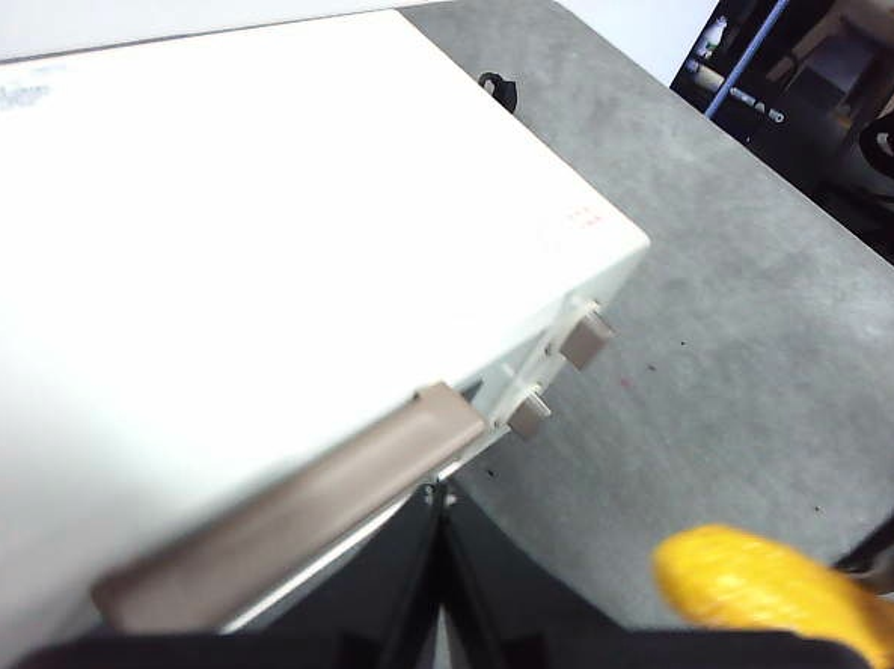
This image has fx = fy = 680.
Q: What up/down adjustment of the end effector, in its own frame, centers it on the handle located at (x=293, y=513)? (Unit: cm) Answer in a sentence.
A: The gripper should go 4.6 centimeters down.
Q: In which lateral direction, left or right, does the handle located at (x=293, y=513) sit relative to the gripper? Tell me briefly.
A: left
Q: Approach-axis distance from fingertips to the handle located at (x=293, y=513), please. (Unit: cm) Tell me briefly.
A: 7.6 centimeters more.
